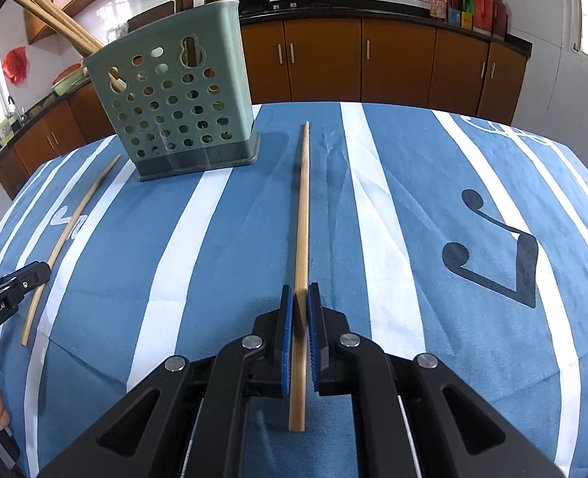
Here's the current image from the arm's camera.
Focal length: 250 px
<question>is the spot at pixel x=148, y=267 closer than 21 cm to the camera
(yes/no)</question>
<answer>yes</answer>
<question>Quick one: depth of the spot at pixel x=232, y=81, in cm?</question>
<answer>Its depth is about 15.6 cm.</answer>
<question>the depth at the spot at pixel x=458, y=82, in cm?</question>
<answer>Approximately 101.0 cm.</answer>
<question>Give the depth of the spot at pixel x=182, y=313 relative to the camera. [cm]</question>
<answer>That's 13.2 cm.</answer>
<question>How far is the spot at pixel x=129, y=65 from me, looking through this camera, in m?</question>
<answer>I'd say 0.126 m.</answer>
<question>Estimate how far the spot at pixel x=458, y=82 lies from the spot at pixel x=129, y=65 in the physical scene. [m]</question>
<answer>~1.593 m</answer>
